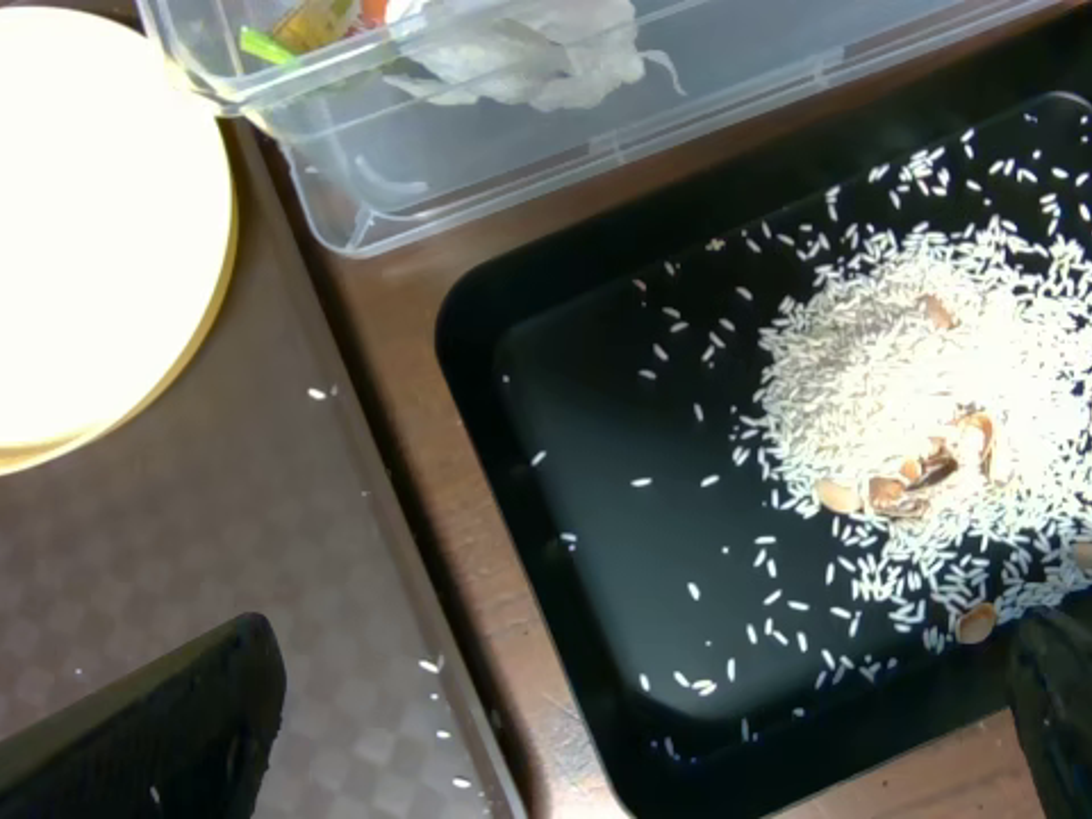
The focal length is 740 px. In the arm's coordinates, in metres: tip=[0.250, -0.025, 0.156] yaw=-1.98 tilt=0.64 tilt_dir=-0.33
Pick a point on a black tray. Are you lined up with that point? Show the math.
Black tray: pixel (549, 326)
Spot straight below the gripper: (658, 606)
Gap right in the image ≈ -0.040 m
Gap up in the image ≈ 0.100 m
Image right, in the arm's axes = (cos(yaw), sin(yaw)) = (cos(-1.98), sin(-1.98)) = (-0.398, -0.917)
Image up, in the arm's axes = (-sin(yaw), cos(yaw)) = (0.917, -0.398)
Move = gap right · image right + gap up · image up = -0.040 · (-0.398, -0.917) + 0.100 · (0.917, -0.398) = (0.108, -0.003) m
Goal = tip + move = (0.250, -0.025) + (0.108, -0.003) = (0.358, -0.028) m
Distance to move = √(0.108² + (-0.003)²) = 0.108 m
Lined up (within 0.02 m)? 0.108 ≥ 0.02, so no
